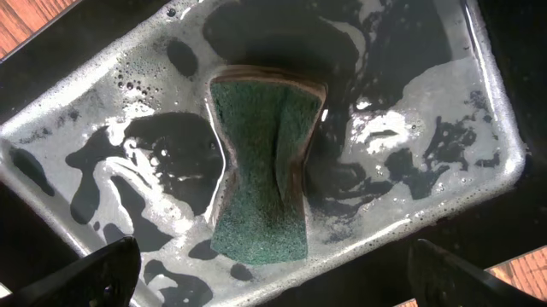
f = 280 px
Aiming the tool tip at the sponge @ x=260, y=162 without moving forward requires six millimetres to the left and fourteen millimetres up.
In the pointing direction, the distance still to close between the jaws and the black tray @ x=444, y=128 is sixty-six millimetres.
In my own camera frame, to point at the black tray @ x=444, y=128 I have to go up.
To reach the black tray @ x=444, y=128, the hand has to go right.
